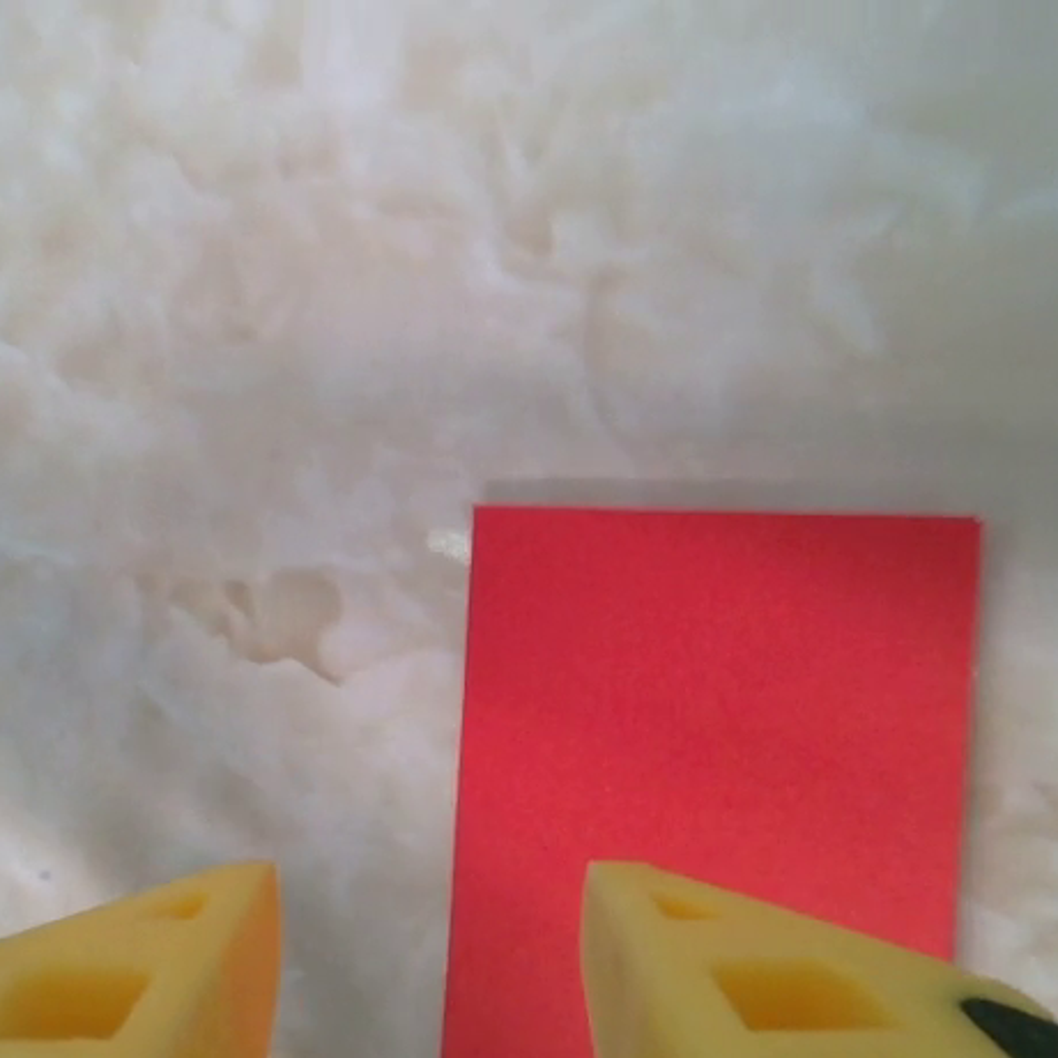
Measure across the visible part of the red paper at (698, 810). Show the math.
Actual size ≈ 9.7 cm
Edges: (457, 796), (960, 827)
Size in pixels = √((960 - 457)² + (827 - 796)²) = 504 px
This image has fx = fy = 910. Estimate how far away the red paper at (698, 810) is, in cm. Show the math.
Distance from the camera = focal length × actual size / size in pixels = 910 × 9.7 / 504 = 17.5 cm
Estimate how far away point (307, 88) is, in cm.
23.3
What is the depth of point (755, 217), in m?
0.172
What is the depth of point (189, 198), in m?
0.255
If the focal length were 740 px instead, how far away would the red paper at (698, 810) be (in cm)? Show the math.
Distance from the camera = focal length × actual size / size in pixels = 740 × 9.7 / 504 = 14.2 cm
